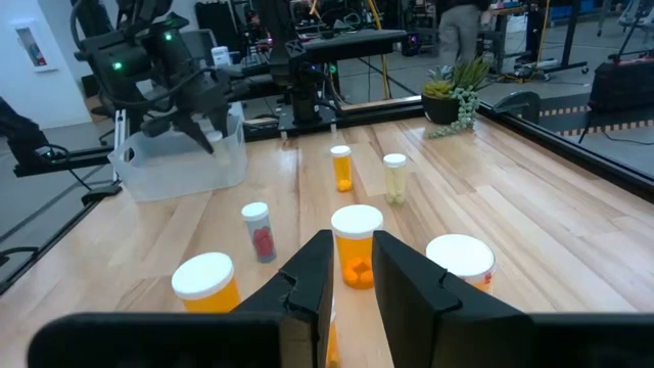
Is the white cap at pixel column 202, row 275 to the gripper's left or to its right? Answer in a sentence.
I'm going with left.

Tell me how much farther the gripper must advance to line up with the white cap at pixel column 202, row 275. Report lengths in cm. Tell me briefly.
11.3 cm along the approach axis.

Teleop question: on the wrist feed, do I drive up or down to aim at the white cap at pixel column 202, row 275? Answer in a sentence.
It has to go down to point at the white cap at pixel column 202, row 275.

